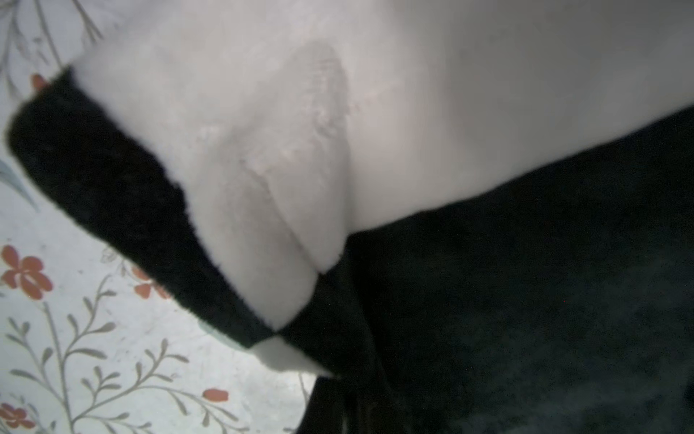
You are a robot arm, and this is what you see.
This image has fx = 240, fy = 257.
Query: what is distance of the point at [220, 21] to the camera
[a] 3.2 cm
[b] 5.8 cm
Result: [b]
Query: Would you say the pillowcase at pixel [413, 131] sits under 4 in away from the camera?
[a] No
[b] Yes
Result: [b]
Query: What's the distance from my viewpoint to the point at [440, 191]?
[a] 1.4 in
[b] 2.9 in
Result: [b]
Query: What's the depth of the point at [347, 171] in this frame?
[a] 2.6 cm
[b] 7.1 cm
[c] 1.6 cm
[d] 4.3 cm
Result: [b]
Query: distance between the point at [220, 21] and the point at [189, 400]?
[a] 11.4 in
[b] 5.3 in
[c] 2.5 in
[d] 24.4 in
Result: [b]
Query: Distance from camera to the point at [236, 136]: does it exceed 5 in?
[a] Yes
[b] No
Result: [b]
